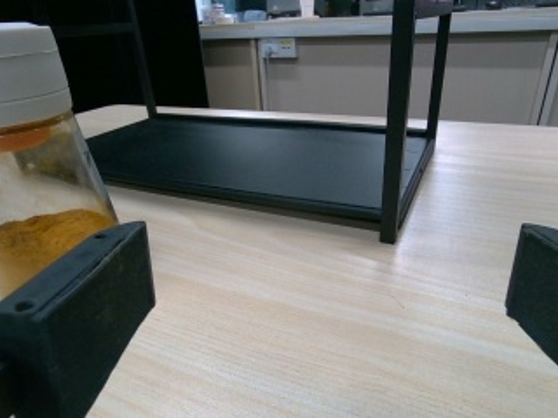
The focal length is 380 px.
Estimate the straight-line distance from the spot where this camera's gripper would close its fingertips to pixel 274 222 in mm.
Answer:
209

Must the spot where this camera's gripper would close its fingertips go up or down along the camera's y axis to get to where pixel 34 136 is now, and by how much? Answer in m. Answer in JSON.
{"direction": "up", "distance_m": 0.040}

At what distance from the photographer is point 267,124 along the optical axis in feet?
1.845

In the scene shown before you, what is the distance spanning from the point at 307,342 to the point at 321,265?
70 millimetres

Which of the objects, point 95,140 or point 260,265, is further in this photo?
point 95,140

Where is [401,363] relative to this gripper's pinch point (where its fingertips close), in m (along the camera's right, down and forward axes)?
(0.048, 0.069, 0.072)

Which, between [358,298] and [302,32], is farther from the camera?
[302,32]

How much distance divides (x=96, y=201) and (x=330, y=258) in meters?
0.153

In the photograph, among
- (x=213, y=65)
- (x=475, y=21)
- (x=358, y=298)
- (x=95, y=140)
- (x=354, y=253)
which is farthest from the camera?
(x=213, y=65)

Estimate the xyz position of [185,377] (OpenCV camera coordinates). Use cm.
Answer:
(-4.5, 8.2, 18.5)

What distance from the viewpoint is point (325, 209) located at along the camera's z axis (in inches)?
12.34

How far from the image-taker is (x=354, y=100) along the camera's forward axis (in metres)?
1.569

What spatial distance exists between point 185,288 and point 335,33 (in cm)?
146.3

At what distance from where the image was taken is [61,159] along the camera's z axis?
18.7cm

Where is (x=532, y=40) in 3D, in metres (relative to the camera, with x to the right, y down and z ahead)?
(0.817, -0.542, 1.185)

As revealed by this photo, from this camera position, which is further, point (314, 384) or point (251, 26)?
point (251, 26)

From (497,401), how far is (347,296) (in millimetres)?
92

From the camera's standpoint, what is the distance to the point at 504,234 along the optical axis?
288 millimetres

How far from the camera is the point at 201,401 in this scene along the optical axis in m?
0.173

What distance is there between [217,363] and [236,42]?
175.7 centimetres

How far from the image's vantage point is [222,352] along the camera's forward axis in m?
0.198

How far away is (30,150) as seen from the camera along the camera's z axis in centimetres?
17.7

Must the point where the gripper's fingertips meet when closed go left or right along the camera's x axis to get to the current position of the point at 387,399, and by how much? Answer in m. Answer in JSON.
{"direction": "right", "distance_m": 0.036}

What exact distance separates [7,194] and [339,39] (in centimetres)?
151.3

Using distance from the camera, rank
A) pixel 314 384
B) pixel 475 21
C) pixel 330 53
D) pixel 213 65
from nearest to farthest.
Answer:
1. pixel 314 384
2. pixel 475 21
3. pixel 330 53
4. pixel 213 65

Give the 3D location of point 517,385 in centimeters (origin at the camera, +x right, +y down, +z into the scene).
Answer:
(10.9, 8.1, 16.8)

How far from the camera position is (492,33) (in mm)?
1229
